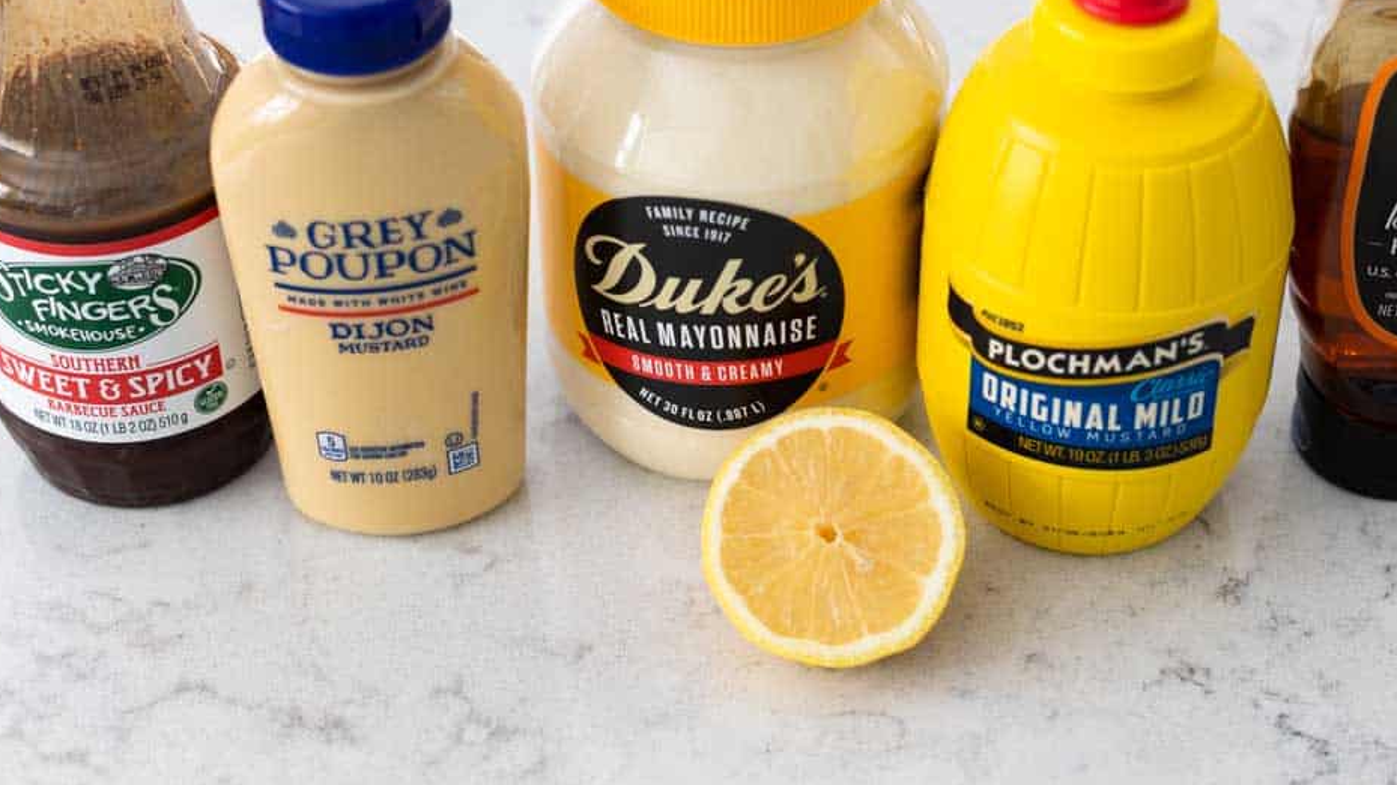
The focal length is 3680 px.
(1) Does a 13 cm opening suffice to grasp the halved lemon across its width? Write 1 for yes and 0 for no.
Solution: 1
